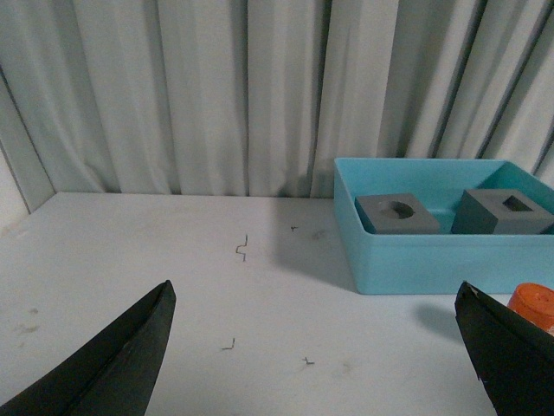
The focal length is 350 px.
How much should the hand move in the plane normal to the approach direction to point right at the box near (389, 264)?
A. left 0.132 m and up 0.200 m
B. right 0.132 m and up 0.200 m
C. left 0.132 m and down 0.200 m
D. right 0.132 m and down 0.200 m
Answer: D.
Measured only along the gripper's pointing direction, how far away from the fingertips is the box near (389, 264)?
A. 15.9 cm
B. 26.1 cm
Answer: B.
